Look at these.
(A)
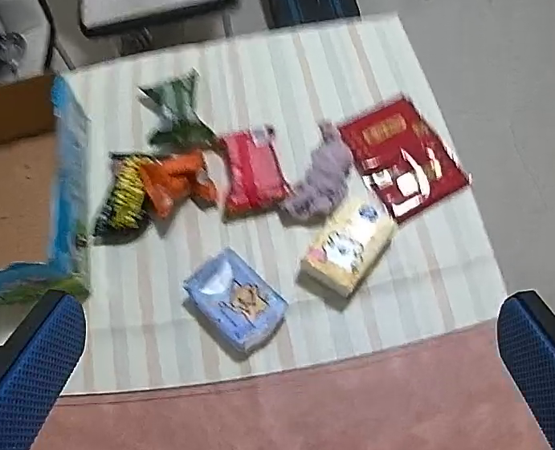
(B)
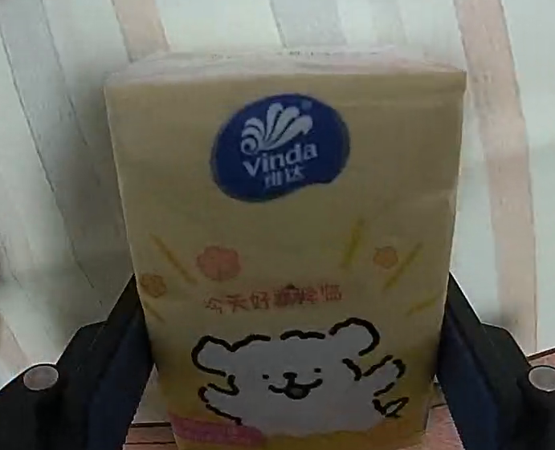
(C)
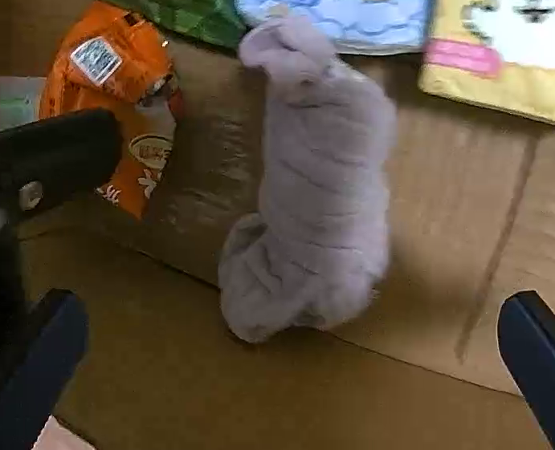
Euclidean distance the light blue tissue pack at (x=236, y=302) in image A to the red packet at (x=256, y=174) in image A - 6 inches
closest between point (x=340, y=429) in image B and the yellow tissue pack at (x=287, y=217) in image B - the yellow tissue pack at (x=287, y=217) in image B
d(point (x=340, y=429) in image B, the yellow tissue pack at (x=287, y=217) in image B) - 2 inches
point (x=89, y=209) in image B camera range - 5 inches
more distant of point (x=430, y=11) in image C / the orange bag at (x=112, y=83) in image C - the orange bag at (x=112, y=83) in image C
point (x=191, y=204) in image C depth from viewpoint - 8 inches
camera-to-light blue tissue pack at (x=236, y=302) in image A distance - 21 inches
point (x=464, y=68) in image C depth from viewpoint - 5 inches
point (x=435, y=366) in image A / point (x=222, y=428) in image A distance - 9 inches
